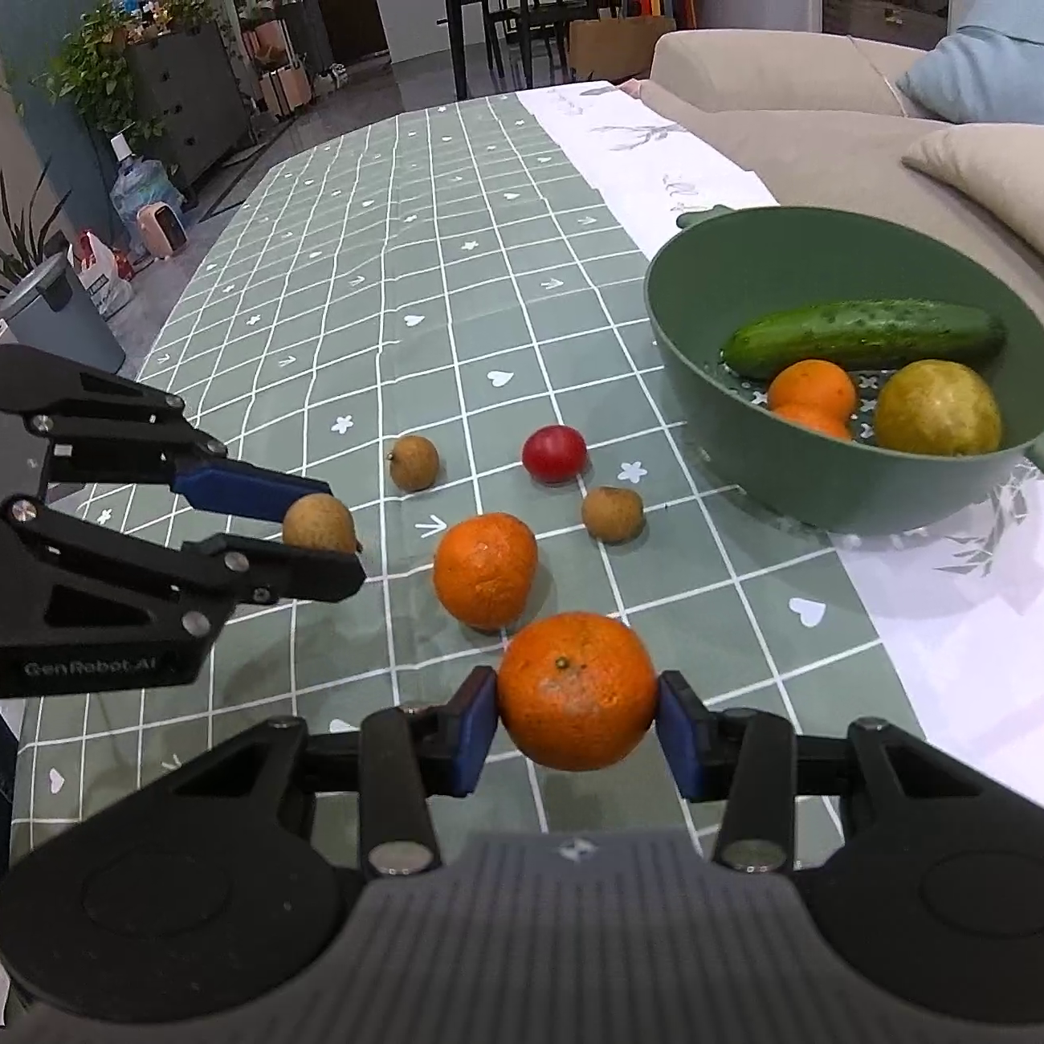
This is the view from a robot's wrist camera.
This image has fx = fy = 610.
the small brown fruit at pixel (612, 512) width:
2.6 centimeters.
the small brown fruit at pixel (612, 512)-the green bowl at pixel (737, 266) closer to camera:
The small brown fruit.
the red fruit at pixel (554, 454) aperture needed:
3.0 centimeters.
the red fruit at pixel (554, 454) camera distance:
27.4 centimeters.
